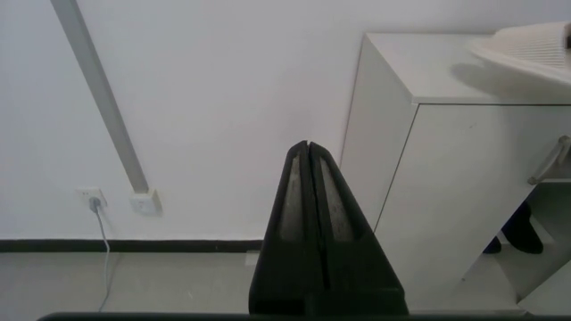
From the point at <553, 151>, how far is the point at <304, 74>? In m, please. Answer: Best guess: 0.411 m.
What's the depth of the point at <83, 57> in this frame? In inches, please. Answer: About 21.8 in.
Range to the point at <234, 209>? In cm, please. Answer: 84.8 cm.
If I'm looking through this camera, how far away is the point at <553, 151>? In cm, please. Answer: Roughly 39.3 cm from the viewpoint.
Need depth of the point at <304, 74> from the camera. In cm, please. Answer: Looks like 59.0 cm.
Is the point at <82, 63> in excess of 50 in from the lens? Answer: no
